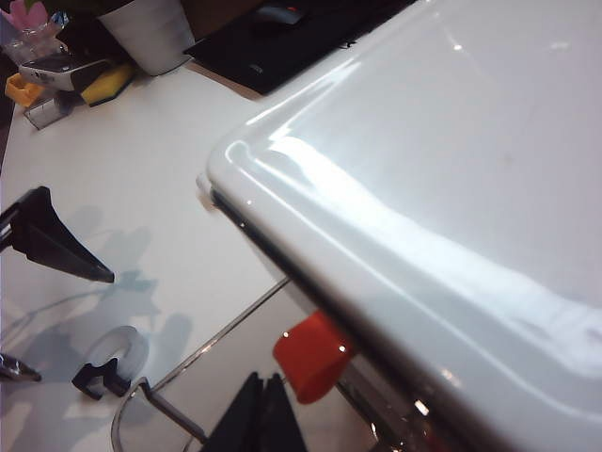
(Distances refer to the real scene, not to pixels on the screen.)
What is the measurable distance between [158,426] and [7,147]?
90.0 centimetres

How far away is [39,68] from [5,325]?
0.74 m

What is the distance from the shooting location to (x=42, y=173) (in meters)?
0.70

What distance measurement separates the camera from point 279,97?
1.839 feet

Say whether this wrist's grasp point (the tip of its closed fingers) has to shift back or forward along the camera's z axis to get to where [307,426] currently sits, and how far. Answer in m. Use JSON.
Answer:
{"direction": "forward", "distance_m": 0.135}

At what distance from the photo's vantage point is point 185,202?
1.492ft

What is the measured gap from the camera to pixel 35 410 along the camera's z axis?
1.034ft

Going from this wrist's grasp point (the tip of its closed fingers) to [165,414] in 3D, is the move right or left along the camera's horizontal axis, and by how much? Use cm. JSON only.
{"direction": "left", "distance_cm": 8.0}

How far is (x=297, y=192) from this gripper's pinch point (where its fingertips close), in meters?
0.05

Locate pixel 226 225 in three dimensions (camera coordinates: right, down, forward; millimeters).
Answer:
(-74, 1, 396)

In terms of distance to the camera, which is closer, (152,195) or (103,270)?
(103,270)

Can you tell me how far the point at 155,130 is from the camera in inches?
25.59

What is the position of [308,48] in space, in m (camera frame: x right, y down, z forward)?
(0.004, -0.241, 0.587)

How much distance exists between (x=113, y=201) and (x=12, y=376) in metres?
0.28

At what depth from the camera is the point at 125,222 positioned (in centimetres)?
47.3

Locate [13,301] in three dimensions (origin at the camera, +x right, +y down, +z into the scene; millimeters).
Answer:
(-301, 79, 440)

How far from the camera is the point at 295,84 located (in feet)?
1.87

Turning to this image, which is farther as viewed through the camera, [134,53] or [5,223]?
[134,53]

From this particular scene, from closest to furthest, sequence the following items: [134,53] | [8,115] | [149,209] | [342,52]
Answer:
[149,209], [342,52], [134,53], [8,115]

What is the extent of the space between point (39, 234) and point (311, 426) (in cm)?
23.3

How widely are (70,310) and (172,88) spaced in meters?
0.49

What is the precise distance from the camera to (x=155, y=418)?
0.27 meters

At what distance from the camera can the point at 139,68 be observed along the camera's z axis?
37.81 inches

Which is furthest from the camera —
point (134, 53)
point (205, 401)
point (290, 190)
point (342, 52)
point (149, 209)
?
point (134, 53)

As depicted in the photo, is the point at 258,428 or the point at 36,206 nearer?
the point at 258,428

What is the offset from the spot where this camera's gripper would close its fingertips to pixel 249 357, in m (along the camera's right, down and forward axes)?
(-0.028, 0.049, 0.182)

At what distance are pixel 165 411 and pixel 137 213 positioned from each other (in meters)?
0.26
